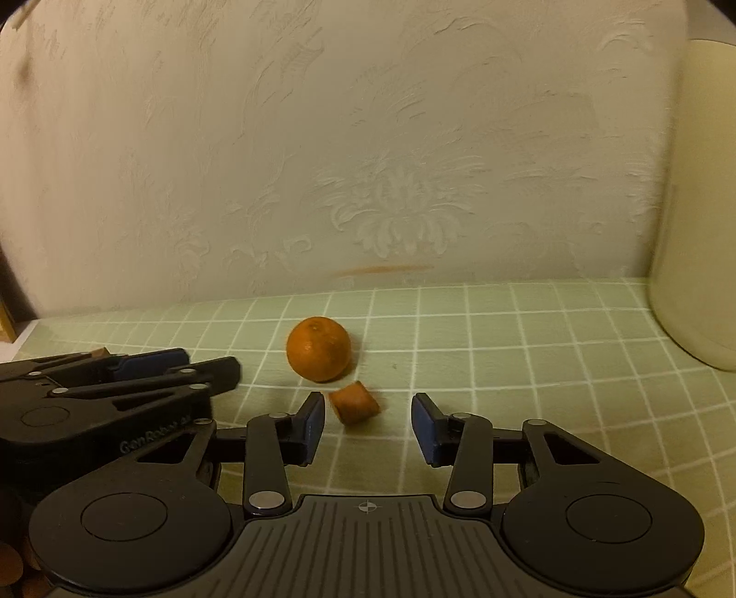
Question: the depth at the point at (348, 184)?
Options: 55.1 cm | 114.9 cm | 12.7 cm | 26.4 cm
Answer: 26.4 cm

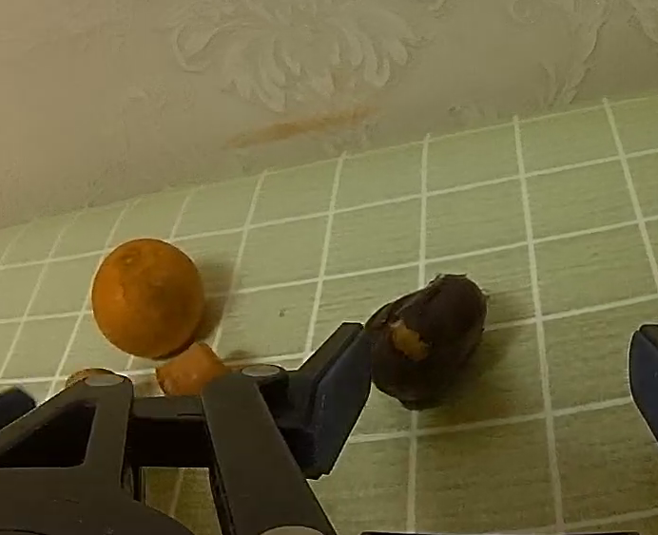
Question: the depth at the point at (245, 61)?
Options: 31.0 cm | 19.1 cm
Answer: 31.0 cm

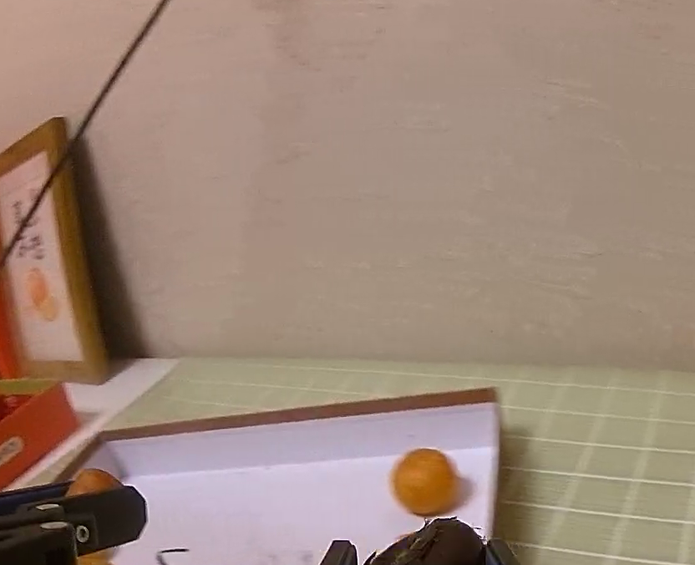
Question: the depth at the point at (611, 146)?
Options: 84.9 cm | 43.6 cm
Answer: 43.6 cm

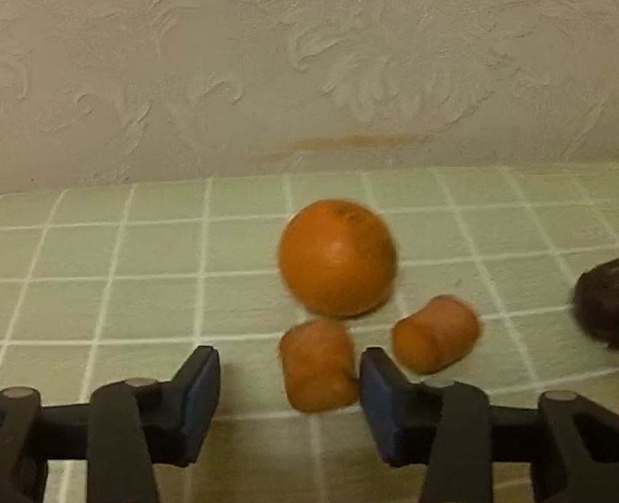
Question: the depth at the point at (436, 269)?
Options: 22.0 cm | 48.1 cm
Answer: 22.0 cm

